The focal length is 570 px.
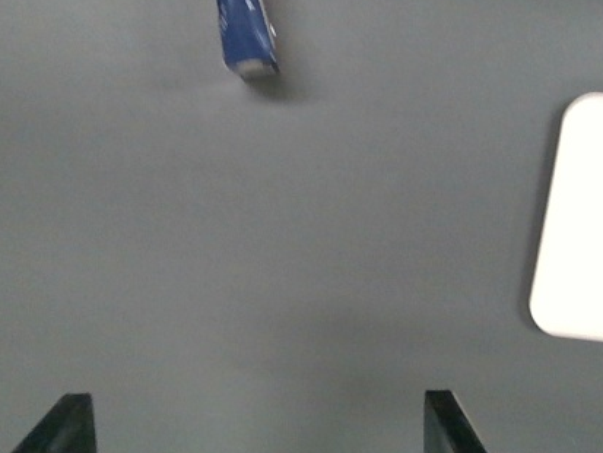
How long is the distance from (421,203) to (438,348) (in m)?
0.165

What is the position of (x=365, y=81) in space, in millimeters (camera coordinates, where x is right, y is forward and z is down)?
(66, 576, -149)

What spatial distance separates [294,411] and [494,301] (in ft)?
0.839

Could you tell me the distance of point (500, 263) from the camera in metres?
0.614

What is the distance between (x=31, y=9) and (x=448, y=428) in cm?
59.2

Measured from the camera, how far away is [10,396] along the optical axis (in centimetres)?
64.9

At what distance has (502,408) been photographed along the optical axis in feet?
2.136

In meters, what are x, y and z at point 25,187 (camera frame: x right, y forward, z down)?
(-0.294, 0.597, -0.041)

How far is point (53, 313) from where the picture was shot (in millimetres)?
626

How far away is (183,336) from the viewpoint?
2.069 feet

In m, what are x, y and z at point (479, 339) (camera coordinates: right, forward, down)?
(0.198, 0.633, 0.125)

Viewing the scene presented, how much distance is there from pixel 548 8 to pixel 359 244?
30.4 centimetres

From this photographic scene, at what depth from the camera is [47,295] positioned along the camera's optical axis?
2.041 feet

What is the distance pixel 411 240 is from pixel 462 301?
90 mm

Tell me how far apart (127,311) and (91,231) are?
0.097 m

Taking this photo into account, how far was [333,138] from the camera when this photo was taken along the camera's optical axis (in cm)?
58.8

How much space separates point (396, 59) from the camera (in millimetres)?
571

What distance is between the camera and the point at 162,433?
2.159 feet
